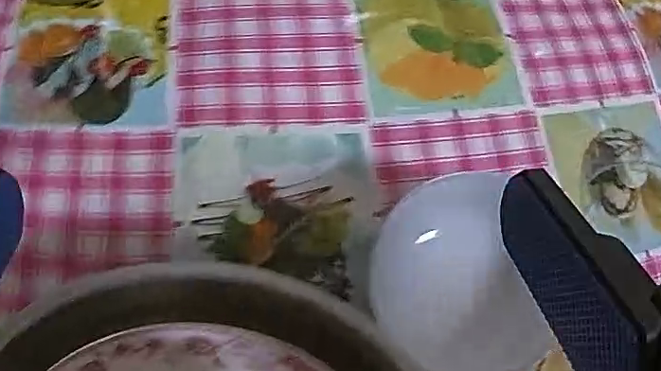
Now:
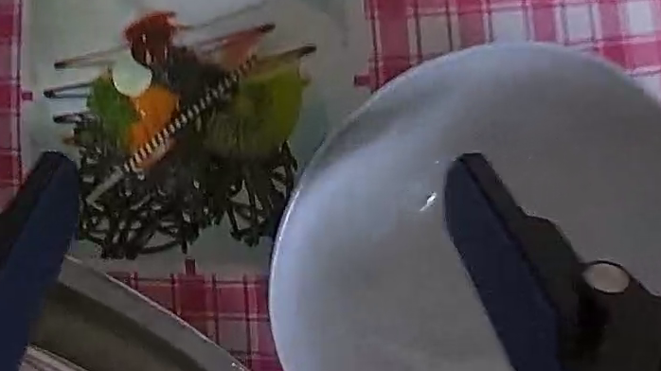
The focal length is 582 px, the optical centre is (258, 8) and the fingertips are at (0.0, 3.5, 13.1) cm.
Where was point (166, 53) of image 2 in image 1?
[270, 200]
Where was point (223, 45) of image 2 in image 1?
[303, 197]
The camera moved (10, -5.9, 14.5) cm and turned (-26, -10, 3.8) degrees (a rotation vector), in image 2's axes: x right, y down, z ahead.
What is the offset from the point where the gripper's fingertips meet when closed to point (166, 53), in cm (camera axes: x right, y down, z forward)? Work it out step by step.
Same point in image 1: (270, 200)
Lens distortion: small
With the camera's turn undone = (270, 200) rotated by (26, 10, -3.8) degrees = (376, -75)
Disparity in x = 376 - 166 = 210 px
Pixels from centre = 376 - 258 = 118 px
Depth = (focal length × move right - pixels from centre × move ahead) / disparity = (582 × 10 - 118 × 14.5) / 210 = (5820 - 1711) / 210 = 4109 / 210 = 19.6 cm
Right of the camera = (x - centre x) × depth / focal length = (166 - 258) × 19.6 / 582 = -3.1 cm
Down from the camera = (y - centre y) × depth / focal length = (53 - 8) × 19.6 / 582 = 1.5 cm
From the fingertips = (right, down, depth) - fingertips = (-3.1, 1.5, 19.6) - (0.0, 3.5, 13.1) = (-3.1, -2.0, 6.5) cm
Between the fingers? no
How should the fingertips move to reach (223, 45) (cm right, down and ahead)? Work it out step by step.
Same point in image 1: (303, 197)
Lens distortion: small
With the camera's turn undone = (303, 197) rotated by (26, 10, -3.8) degrees = (409, -80)
Disparity in x = 409 - 223 = 186 px
Pixels from centre = 409 - 258 = 151 px
Depth = (focal length × move right - pixels from centre × move ahead) / disparity = (582 × 10 - 151 × 14.5) / 186 = (5820 - 2189.5) / 186 = 3630.5 / 186 = 19.5 cm
Right of the camera = (x - centre x) × depth / focal length = (223 - 258) × 19.5 / 582 = -1.2 cm
Down from the camera = (y - centre y) × depth / focal length = (45 - 8) × 19.5 / 582 = 1.2 cm
From the fingertips = (right, down, depth) - fingertips = (-1.2, 1.2, 19.5) - (0.0, 3.5, 13.1) = (-1.2, -2.3, 6.4) cm
Between the fingers? no
